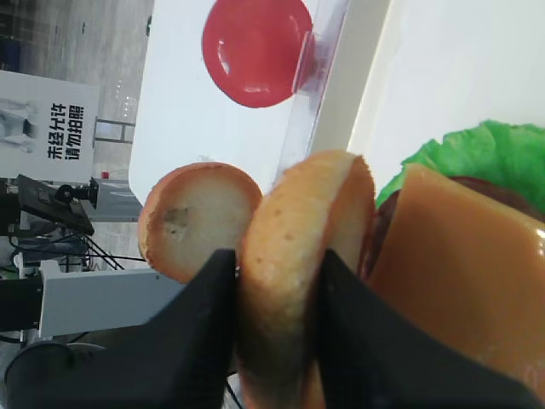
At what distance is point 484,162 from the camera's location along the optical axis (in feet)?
0.567

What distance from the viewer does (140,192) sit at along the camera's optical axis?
0.623m

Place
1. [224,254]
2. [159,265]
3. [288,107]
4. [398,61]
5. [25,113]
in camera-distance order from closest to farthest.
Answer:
[224,254] < [398,61] < [159,265] < [288,107] < [25,113]

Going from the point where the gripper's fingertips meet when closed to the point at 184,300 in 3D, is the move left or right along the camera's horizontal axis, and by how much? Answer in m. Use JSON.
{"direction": "left", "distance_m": 0.019}

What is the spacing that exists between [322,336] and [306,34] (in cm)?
21.0

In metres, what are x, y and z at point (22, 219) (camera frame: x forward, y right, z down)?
(1.374, -0.827, 0.092)

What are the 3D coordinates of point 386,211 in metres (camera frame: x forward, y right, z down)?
(0.181, 0.048, 0.009)

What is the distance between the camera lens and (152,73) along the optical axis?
60.7 centimetres

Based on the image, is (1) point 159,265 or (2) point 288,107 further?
(2) point 288,107

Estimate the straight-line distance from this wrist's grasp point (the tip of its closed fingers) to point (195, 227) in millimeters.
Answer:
186

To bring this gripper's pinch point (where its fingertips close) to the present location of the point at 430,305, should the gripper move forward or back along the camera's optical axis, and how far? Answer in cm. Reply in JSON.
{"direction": "forward", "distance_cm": 3.0}

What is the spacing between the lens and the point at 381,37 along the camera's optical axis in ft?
0.824

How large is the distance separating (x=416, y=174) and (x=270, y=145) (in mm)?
201

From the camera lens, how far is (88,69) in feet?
16.913

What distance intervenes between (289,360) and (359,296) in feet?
0.079

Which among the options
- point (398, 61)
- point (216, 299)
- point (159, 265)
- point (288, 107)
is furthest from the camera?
point (288, 107)

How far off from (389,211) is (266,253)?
94mm

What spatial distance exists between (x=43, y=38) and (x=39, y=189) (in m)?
6.922

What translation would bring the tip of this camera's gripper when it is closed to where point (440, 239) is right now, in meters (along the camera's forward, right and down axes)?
(0.029, 0.060, -0.008)

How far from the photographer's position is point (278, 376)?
0.329 feet

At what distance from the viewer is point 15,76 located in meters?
2.333

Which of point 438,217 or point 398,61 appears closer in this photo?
point 438,217

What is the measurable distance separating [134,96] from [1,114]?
1.389 meters

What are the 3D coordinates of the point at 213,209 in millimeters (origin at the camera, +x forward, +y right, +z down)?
(304, -45, 13)

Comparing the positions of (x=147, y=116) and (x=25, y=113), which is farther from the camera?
(x=25, y=113)

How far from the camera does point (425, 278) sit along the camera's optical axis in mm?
155

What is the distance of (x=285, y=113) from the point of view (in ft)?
1.105
